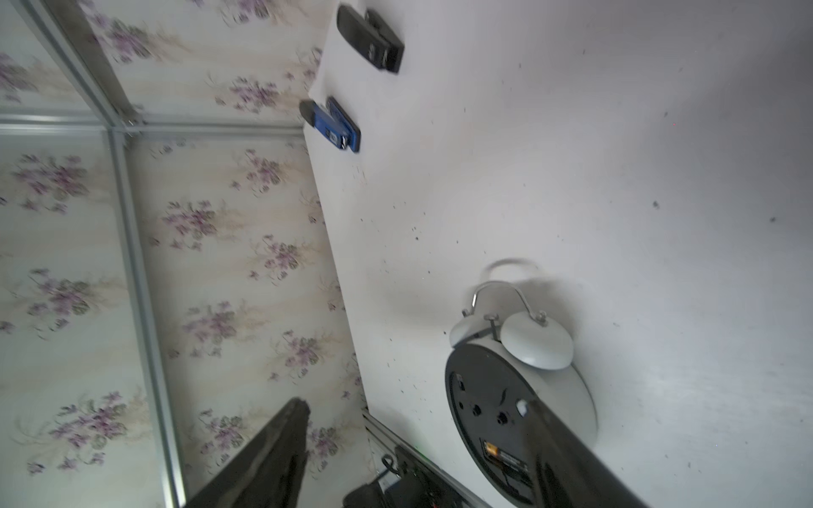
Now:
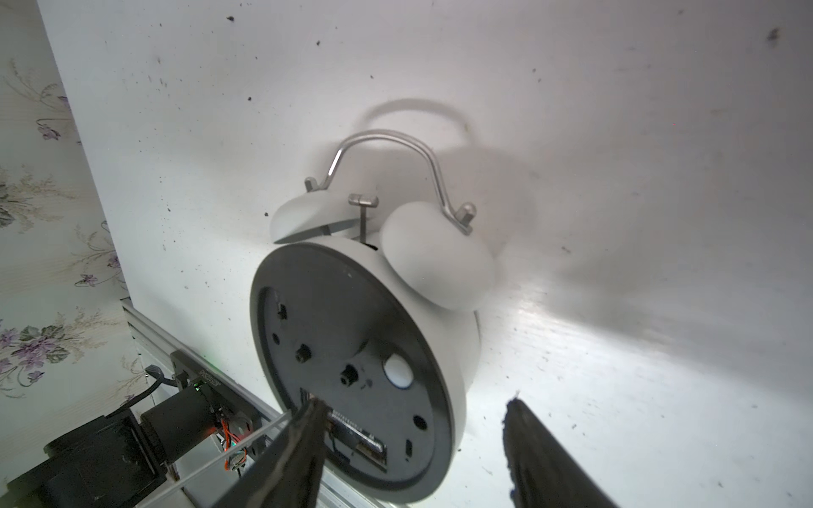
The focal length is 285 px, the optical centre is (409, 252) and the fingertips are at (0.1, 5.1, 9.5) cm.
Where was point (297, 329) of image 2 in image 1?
[471, 396]
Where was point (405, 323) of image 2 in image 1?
[520, 379]
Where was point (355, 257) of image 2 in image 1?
[490, 347]
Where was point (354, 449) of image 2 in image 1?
[519, 481]
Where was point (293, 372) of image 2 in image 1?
[473, 427]
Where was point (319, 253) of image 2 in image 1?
[474, 348]
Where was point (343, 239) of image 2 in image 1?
[485, 339]
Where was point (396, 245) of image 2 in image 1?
[509, 338]
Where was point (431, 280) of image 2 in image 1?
[529, 354]
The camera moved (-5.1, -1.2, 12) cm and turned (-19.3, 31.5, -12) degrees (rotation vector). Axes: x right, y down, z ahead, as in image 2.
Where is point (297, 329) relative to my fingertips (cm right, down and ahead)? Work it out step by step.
In image 1: (471, 396)
Lens distortion: small, but non-square pixels can throw off triangulation
Depth by eye ≈ 13.1 cm
Right of the camera ≈ -5.1 cm
Down from the camera ≈ 3.3 cm
From the fingertips = (right, down, depth) - fingertips = (-5.1, 3.3, 13.1) - (0.1, 5.1, 9.5) = (-5.2, -1.8, 3.6) cm
Between the fingers? no
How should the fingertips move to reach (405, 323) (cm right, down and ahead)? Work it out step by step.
In image 1: (520, 379)
Lens distortion: small
Without the rotation = (520, 379) rotated by (19.3, -31.5, 12) degrees = (339, 274)
Shift in x = 339 - 405 = -66 px
Pixels from centre = 339 - 409 = -70 px
Depth = (focal length · move right - pixels from centre · move ahead) / shift = (285 · (-5.1) - (-70) · 12) / (-66) = (-1453.5 - (-840)) / (-66) = -613.5 / (-66) = 9.3 cm
Right of the camera ≈ -0.1 cm
Down from the camera ≈ 2.1 cm
From the fingertips = (right, down, depth) - fingertips = (-0.1, 2.1, 9.3) - (0.1, 5.1, 9.5) = (-0.2, -3.0, -0.2) cm
Between the fingers? no
